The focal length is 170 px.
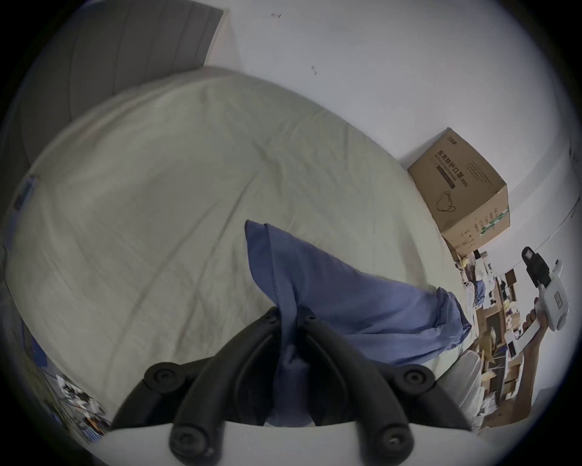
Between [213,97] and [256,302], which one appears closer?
[256,302]

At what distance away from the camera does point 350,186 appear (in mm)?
382

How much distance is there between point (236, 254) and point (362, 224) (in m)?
0.25

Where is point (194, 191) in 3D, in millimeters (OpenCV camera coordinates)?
(-124, -54, 195)

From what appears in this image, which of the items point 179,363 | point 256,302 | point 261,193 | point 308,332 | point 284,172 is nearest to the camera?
point 308,332

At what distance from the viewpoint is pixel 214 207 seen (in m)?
0.20

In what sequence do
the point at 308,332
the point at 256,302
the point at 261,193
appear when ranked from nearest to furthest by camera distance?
1. the point at 308,332
2. the point at 256,302
3. the point at 261,193

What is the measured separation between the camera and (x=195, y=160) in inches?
8.60

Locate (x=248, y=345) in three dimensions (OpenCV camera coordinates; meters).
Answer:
(-0.019, 0.050, 0.066)

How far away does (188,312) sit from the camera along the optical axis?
5.15 inches

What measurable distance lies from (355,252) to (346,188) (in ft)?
0.53

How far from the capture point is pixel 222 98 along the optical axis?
1.177 ft

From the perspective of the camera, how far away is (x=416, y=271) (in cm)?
35.4

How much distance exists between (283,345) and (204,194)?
0.19 metres

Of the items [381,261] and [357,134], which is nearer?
[381,261]

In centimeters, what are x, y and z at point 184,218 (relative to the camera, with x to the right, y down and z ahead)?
(-12.3, -1.8, 17.3)

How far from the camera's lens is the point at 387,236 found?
1.163 ft

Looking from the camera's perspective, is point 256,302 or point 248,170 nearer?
point 256,302

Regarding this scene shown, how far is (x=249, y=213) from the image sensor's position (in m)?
0.22

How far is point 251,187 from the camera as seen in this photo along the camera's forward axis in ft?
0.79

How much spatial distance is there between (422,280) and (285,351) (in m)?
0.44

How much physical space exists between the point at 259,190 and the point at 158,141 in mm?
199

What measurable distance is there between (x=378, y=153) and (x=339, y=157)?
0.48 metres
